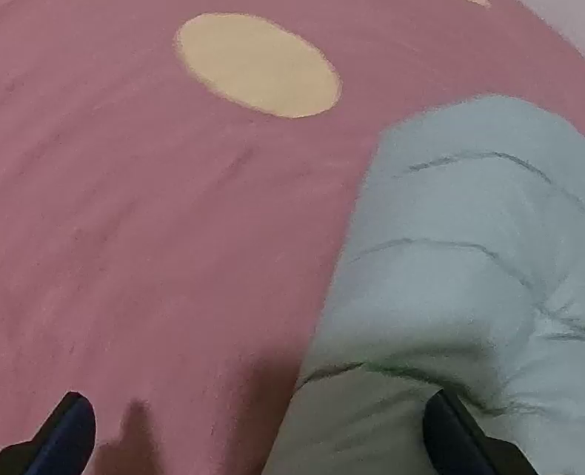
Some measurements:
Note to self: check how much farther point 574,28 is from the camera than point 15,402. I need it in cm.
about 47.5 cm
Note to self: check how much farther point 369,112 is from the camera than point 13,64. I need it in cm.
about 7.9 cm
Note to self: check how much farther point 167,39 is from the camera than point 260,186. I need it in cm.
about 3.6 cm
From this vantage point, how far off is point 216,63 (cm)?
about 25.8 cm
